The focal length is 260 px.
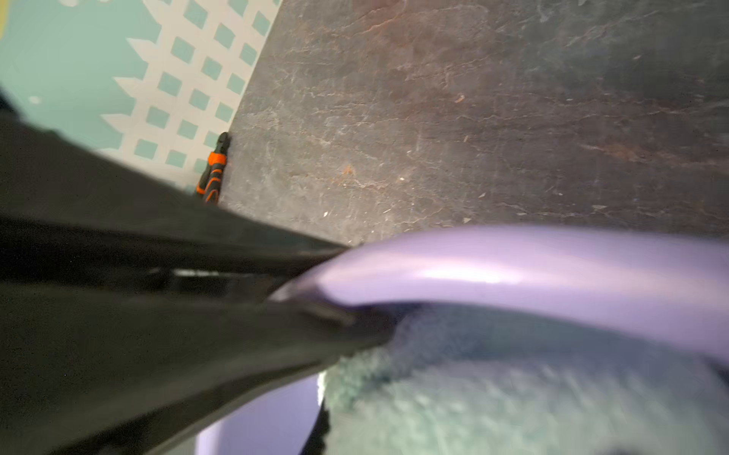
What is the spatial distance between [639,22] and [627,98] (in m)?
0.056

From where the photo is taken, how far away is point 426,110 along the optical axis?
10.90 inches

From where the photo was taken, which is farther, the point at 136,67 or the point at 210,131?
the point at 210,131

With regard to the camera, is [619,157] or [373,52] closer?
[619,157]

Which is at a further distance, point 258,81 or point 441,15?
point 258,81

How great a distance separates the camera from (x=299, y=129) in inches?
15.19

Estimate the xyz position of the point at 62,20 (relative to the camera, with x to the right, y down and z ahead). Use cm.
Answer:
(-45.5, -28.8, 38.9)

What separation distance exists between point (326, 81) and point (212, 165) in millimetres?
283

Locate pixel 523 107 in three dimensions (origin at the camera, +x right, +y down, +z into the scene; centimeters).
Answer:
(14.6, -9.5, 22.7)

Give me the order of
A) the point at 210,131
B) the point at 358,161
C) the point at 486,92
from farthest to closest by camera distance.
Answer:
the point at 210,131, the point at 358,161, the point at 486,92

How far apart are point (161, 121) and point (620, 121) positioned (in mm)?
686

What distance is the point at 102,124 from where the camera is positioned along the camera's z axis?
1.512 feet

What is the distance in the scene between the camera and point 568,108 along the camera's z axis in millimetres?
209

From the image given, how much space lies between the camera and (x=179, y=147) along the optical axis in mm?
550

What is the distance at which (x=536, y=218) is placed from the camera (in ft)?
0.687

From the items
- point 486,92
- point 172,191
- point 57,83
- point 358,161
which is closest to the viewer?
point 172,191

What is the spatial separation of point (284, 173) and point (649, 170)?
38.3 centimetres

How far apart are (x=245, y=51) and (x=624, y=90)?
2.030 feet

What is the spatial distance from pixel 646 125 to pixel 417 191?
6.76 inches

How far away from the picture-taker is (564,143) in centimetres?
20.7

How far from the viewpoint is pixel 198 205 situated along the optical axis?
6.4 cm

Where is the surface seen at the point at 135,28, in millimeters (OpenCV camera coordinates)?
(-386, -311, 438)

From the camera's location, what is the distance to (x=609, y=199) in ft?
0.615
